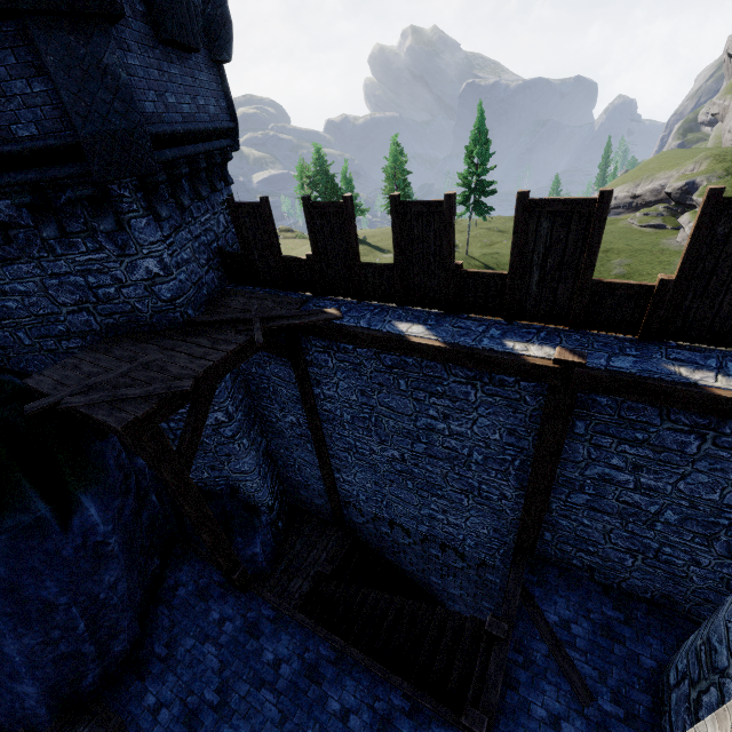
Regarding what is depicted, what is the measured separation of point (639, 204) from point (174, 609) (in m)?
70.4

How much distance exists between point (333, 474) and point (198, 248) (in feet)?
21.7

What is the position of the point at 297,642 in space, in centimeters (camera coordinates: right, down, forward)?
(-131, 532, 705)

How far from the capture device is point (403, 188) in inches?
2167

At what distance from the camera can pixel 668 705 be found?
5.54 m

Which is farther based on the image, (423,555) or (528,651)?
(423,555)

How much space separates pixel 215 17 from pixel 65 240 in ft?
20.7

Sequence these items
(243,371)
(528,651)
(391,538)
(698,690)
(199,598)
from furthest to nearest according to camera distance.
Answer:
(391,538) → (243,371) → (199,598) → (528,651) → (698,690)

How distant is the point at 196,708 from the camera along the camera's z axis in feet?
21.0

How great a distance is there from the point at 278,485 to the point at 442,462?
626 cm

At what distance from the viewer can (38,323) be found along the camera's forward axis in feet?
23.8

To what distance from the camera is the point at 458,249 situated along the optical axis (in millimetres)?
47656

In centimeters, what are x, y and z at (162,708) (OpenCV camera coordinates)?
(-358, 604, 646)

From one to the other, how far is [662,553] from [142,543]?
977 cm

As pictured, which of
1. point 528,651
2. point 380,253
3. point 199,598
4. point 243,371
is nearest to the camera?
point 528,651

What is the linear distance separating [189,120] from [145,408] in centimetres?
574

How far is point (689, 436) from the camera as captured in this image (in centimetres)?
492

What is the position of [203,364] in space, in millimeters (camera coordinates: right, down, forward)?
(-2700, -28, 6062)

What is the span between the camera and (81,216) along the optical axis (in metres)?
6.15

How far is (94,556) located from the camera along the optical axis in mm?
6391

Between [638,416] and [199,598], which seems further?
[199,598]

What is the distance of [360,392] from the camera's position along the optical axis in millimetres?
7777

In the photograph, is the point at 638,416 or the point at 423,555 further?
the point at 423,555
